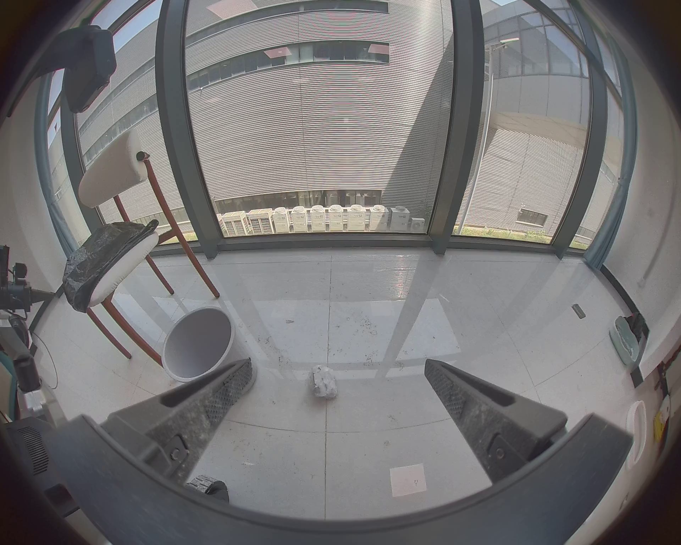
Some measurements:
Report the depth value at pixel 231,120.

around 67.5 centimetres

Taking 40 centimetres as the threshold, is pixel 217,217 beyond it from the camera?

yes

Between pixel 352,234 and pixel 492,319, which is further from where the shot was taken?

pixel 352,234

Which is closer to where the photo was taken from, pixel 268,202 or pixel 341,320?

pixel 341,320

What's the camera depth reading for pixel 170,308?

around 73.9 centimetres

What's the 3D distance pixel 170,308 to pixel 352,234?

around 110.3 centimetres

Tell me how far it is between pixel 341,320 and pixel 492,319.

around 67.3 centimetres

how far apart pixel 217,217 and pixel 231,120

around 59.2 centimetres

